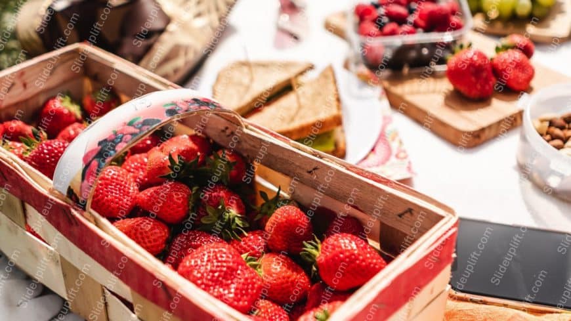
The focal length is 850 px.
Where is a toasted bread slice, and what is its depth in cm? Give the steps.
Pixel: (254, 82)
Edges: (213, 95), (312, 65)
Size in pixels = √((312 − 213)² + (95 − 65)²) = 103 px
Physical size ≈ 10.7 cm
Depth = focal length × physical size ÷ size in pixels = 850 × 10.7 ÷ 103 = 88.3 cm
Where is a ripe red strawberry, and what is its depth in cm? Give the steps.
Pixel: (222, 275)
Edges: (189, 254), (258, 297)
Size in pixels = √((258 − 189)² + (297 − 254)²) = 81 px
Physical size ≈ 4.7 cm
Depth = focal length × physical size ÷ size in pixels = 850 × 4.7 ÷ 81 = 49.3 cm
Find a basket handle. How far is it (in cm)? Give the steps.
Pixel: (125, 136)
Edges: (53, 179), (197, 94)
Size in pixels = √((197 − 53)² + (179 − 94)²) = 167 px
Physical size ≈ 9.9 cm
Depth = focal length × physical size ÷ size in pixels = 850 × 9.9 ÷ 167 = 50.4 cm
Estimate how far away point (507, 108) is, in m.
0.842
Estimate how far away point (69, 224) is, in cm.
51.4
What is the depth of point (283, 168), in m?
0.582
